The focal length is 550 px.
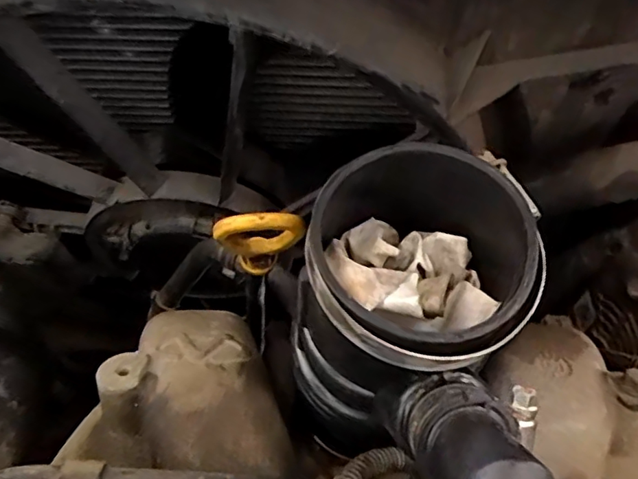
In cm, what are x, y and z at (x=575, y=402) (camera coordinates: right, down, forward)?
(10.8, 6.9, 23.2)

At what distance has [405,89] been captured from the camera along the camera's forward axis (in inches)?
11.65

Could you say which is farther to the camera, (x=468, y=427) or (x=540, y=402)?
(x=540, y=402)

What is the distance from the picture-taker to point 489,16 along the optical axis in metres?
0.316

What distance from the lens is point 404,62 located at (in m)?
0.299

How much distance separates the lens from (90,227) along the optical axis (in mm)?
412

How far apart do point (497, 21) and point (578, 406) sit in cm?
21.3

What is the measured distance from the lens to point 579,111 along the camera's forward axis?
363mm

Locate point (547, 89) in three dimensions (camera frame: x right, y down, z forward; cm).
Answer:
(14.0, -9.2, 34.4)

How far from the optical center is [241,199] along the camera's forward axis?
392mm

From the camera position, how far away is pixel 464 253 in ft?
0.692

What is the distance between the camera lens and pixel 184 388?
231mm

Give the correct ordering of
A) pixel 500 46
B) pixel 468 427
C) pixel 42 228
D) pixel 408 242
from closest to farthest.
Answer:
pixel 468 427, pixel 408 242, pixel 500 46, pixel 42 228

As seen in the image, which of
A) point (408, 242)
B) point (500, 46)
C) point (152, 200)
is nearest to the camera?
point (408, 242)

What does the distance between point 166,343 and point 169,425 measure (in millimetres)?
40

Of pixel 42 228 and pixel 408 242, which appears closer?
pixel 408 242

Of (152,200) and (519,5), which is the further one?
(152,200)

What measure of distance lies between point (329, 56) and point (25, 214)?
0.928ft

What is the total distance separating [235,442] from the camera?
22.2cm

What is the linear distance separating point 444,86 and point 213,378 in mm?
211

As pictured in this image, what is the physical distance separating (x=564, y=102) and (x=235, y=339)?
0.257 metres

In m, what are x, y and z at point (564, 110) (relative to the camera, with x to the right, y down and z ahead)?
(0.159, -0.082, 0.361)

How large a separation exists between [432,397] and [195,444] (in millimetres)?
107
